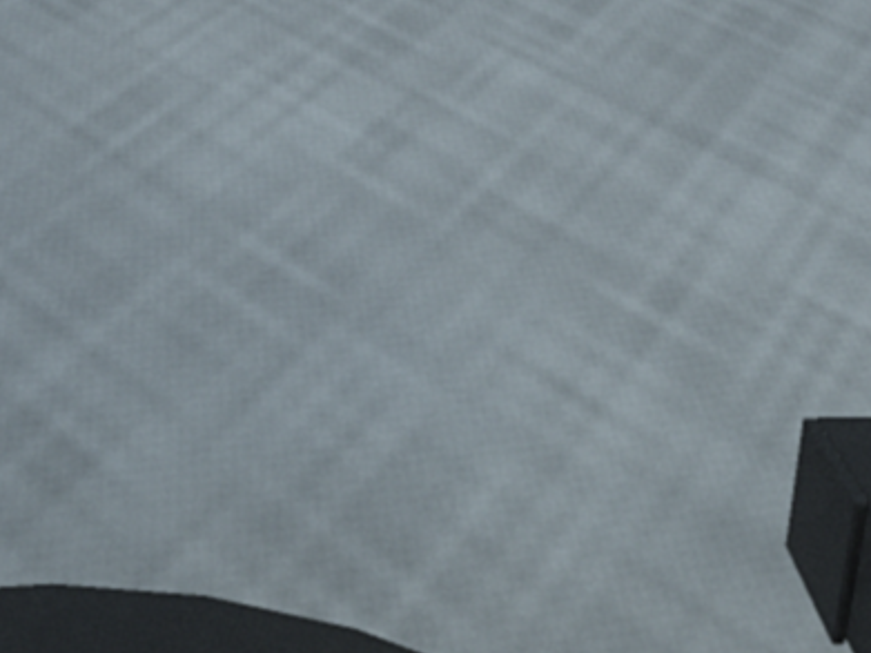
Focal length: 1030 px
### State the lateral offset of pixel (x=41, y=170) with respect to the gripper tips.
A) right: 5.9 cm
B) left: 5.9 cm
B

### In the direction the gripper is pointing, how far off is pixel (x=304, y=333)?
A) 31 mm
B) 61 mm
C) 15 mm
B

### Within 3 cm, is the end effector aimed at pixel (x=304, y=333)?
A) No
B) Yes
B

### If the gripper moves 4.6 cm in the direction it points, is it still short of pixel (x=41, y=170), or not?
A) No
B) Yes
B

